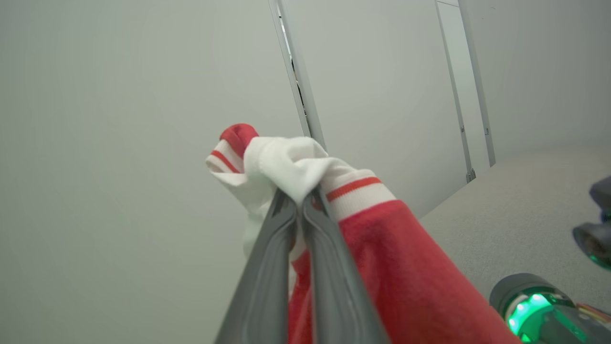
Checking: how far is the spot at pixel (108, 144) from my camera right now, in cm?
50.3cm.
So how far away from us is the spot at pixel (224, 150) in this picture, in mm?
129mm.
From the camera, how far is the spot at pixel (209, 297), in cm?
61.3cm.
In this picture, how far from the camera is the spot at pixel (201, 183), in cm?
60.9cm.
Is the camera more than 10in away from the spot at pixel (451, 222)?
Yes.
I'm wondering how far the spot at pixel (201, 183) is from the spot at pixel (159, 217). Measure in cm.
12.4cm.
